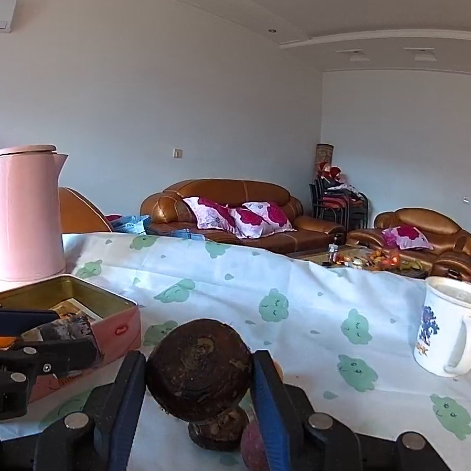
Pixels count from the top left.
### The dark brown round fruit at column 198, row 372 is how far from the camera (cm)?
11cm

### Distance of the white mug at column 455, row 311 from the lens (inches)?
10in

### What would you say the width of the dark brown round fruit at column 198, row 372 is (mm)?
38mm

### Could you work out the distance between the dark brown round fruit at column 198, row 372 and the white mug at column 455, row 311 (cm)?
31cm

